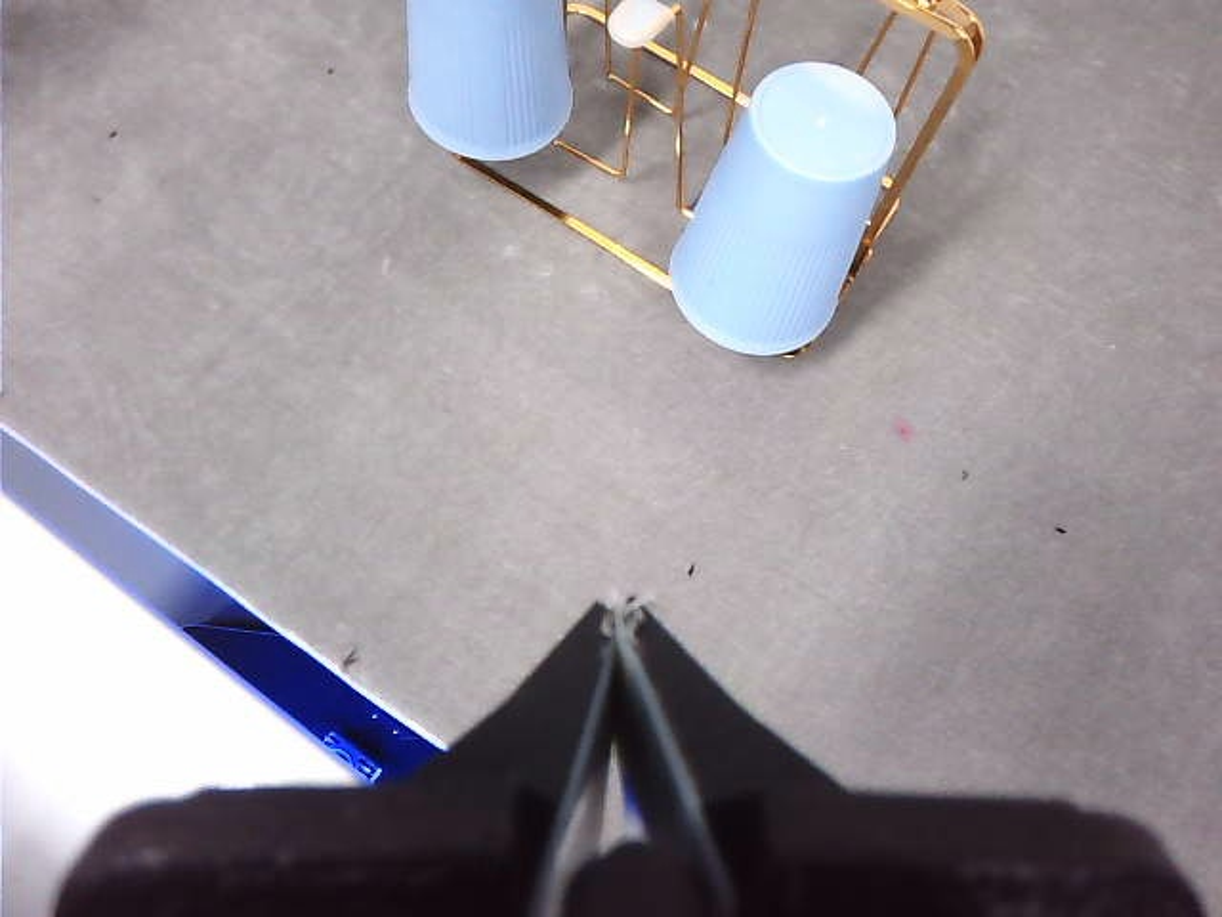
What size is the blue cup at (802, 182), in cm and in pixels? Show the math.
True span ≈ 12.7 cm
Edges: (721, 345), (856, 75)
Apparent span = √((856 − 721)² + (345 − 75)²) = 302 px
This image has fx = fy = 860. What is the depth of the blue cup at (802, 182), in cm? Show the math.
Distance = focal length × true span / apparent span = 860 × 12.7 / 302 = 36.2 cm
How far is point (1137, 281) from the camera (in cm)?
47.4
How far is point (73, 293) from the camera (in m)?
0.43
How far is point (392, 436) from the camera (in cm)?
42.5
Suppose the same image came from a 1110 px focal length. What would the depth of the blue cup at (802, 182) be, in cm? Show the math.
Distance = focal length × true span / apparent span = 1110 × 12.7 / 302 = 46.7 cm
